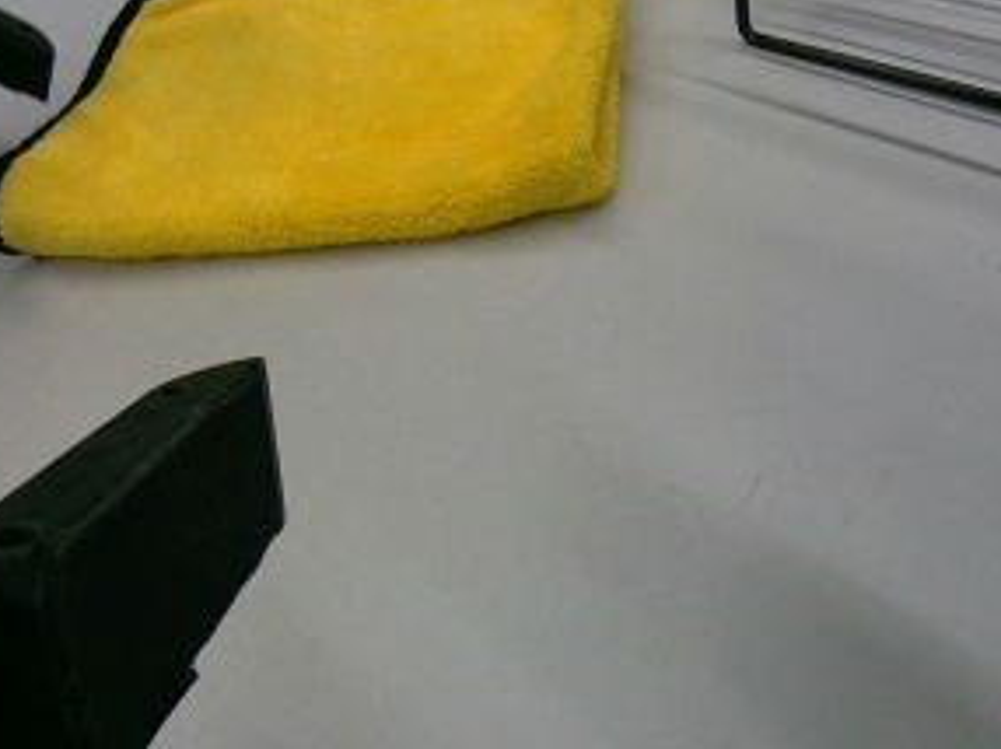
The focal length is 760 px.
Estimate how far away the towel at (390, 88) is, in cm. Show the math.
Real size ≈ 20.3 cm
Opposite edges: (19, 148), (620, 52)
Apparent size = √((620 − 19)² + (148 − 52)²) = 609 px
Distance = focal length × real size / apparent size = 760 × 20.3 / 609 = 25.3 cm
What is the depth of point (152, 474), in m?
0.067
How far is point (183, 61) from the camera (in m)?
0.283
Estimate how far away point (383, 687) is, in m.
0.141
